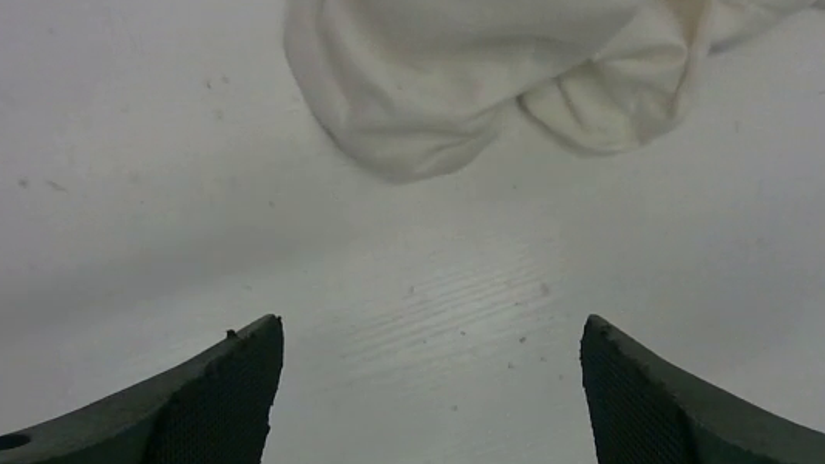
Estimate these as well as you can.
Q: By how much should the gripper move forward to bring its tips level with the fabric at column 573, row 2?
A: 0.112 m.
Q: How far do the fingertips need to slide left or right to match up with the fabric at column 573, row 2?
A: 0.047 m right.
